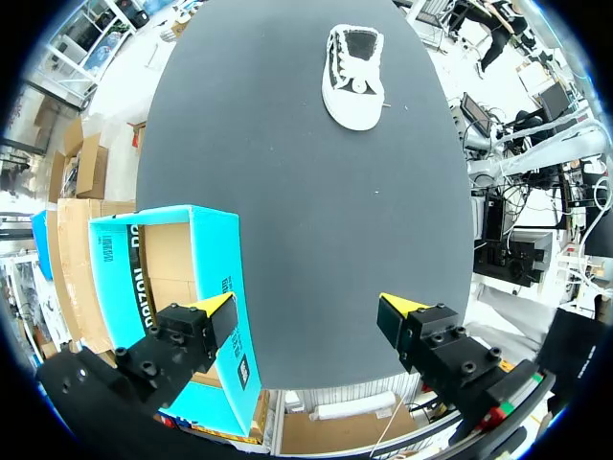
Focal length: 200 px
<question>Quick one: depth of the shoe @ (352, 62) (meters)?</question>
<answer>About 0.23 m from the camera.</answer>
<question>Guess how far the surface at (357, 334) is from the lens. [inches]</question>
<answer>Approximately 13 in.</answer>
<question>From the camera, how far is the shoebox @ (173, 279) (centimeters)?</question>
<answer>Estimated at 30 cm.</answer>
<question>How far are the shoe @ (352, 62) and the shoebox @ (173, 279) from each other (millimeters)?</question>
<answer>About 479 mm apart.</answer>
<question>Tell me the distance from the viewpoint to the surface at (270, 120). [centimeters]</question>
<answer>32 cm or so.</answer>
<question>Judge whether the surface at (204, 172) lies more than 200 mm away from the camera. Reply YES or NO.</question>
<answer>YES.</answer>
